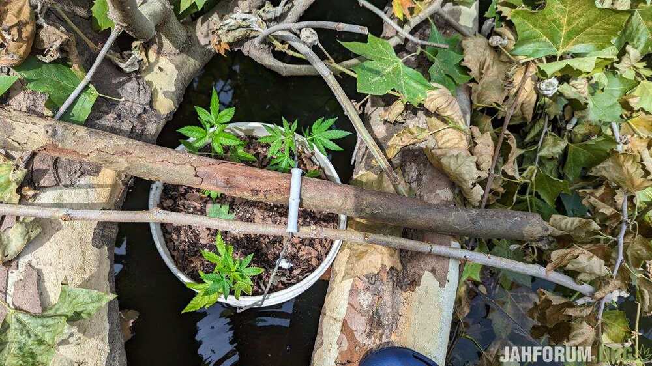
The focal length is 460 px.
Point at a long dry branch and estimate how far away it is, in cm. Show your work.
Pixel: (347, 110)
Edges: (287, 32), (406, 195)
Size in the image = √((406 - 287)² + (195 - 32)²) = 202 px
Physical size ≈ 29.6 cm
Depth = focal length · physical size / size in the image = 460 · 29.6 / 202 = 67.4 cm
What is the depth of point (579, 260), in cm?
63.3
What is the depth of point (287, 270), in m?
0.73
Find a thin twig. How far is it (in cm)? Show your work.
Pixel: (621, 225)
Edges: (600, 321), (617, 124)
Size in the image = √((617 - 600)² + (321 - 124)²) = 198 px
Physical size ≈ 29.2 cm
Depth = focal length · physical size / size in the image = 460 · 29.2 / 198 = 67.8 cm
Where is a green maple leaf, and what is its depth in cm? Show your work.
Pixel: (386, 71)
Edges: (340, 42), (425, 98)
Size in the image = √((425 - 340)² + (98 - 42)²) = 102 px
Physical size ≈ 14.0 cm
Depth = focal length · physical size / size in the image = 460 · 14.0 / 102 = 63.1 cm
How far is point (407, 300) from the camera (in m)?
0.62
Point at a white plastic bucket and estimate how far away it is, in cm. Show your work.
Pixel: (272, 295)
Edges: (149, 194), (335, 254)
Size in the image = √((335 - 149)² + (254 - 194)²) = 195 px
Physical size ≈ 29.6 cm
Depth = focal length · physical size / size in the image = 460 · 29.6 / 195 = 69.8 cm
